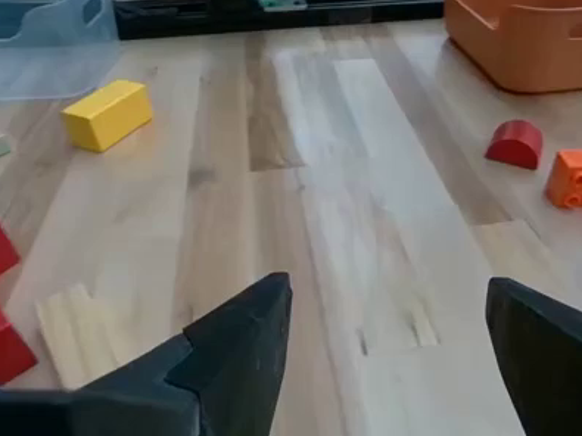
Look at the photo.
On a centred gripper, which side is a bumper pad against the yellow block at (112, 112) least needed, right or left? right
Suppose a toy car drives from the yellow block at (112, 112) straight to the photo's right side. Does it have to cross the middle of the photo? yes
